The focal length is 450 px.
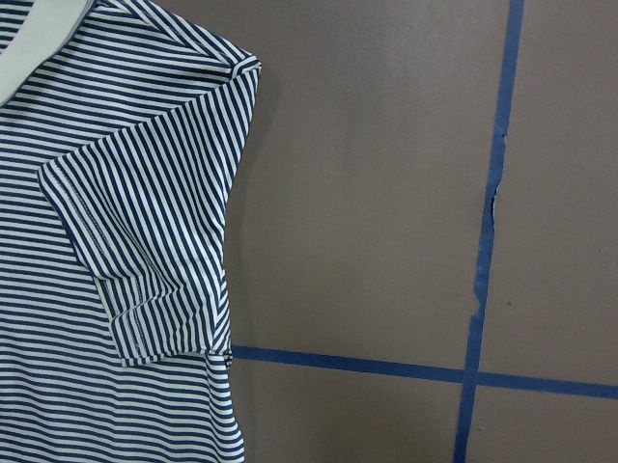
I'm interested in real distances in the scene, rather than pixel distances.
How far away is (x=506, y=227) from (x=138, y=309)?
27.0cm

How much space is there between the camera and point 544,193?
31.8 cm

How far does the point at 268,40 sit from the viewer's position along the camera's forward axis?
324mm

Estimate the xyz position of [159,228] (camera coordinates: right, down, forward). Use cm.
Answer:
(-10.7, -0.1, 31.7)

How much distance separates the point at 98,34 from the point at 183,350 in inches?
9.33

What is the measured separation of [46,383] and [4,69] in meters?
0.232

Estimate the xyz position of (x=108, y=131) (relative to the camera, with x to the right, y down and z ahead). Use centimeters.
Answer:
(-14.6, -7.1, 32.2)

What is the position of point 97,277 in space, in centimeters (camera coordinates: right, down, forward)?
(-15.4, 3.4, 32.3)

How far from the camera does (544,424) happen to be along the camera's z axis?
32.4cm

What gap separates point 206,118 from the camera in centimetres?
31.5

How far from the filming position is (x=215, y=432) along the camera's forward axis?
1.054ft

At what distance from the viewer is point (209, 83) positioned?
32.0 cm

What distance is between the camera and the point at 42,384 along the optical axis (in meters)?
0.331

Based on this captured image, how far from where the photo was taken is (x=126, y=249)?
0.324 m

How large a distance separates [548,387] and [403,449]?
115mm

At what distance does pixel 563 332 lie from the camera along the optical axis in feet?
1.054

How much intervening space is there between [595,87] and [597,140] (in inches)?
1.48
